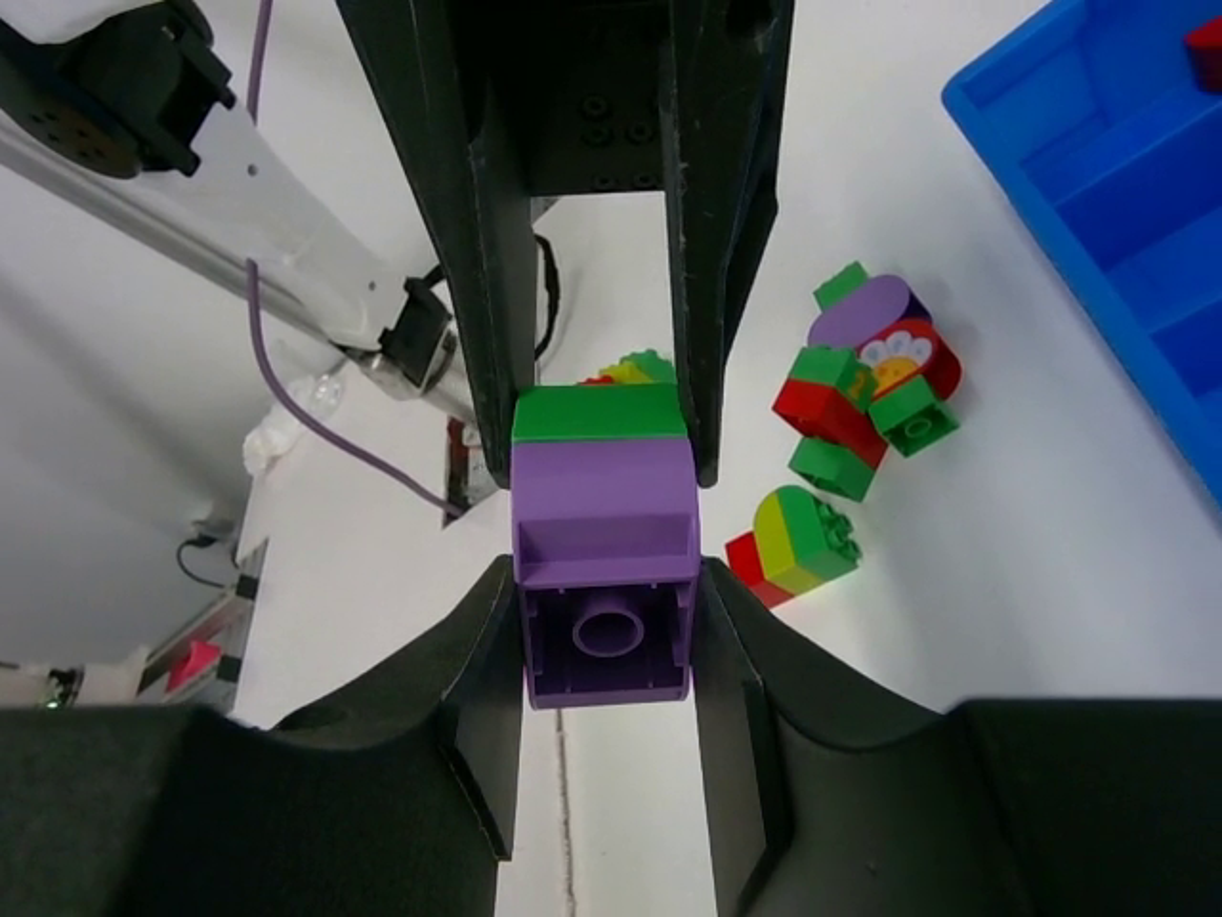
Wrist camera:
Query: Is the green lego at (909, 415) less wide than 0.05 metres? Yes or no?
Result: Yes.
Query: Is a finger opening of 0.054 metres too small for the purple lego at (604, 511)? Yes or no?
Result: No.
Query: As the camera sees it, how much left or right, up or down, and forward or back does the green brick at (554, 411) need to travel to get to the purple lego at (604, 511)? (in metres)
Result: Right: 0.009 metres / down: 0.018 metres / back: 0.013 metres.
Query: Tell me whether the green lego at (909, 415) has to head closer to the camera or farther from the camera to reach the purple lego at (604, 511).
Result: Closer.
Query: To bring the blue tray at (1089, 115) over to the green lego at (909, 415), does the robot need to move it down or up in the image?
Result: Down.
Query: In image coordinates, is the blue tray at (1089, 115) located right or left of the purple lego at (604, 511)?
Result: Right.
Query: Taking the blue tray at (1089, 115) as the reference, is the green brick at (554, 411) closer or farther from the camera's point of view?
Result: Closer.
